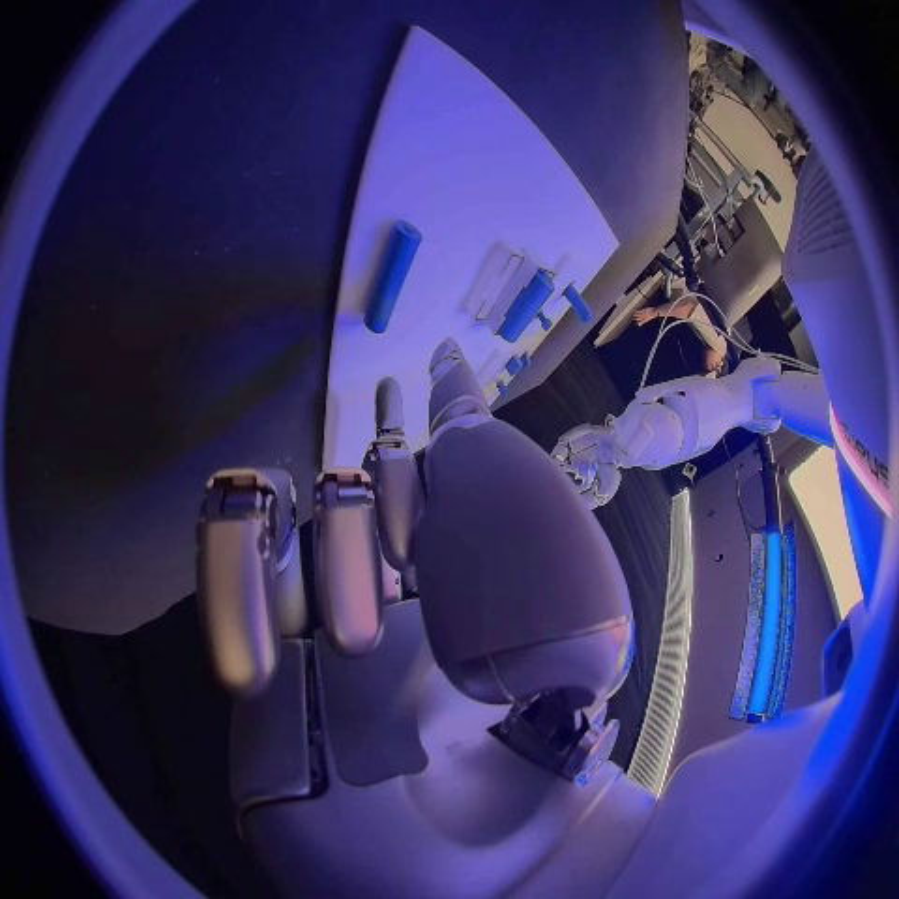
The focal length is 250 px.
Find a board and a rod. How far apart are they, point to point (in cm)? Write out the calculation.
Board: pixel (450, 188), depth ≈ 9.9 cm
Rod: pixel (390, 276), depth ≈ 10.7 cm
Difference in the image plane ≈ 4.7 cm
Depth difference = 10.7 − 9.9 = 0.8 cm
Total distance = √(difference in the image plane² + depth difference²) = √(4.7² + 0.8²) = 4.8 cm
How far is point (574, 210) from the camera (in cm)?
16.2
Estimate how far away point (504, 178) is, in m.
0.109
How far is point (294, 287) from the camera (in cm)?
9.4
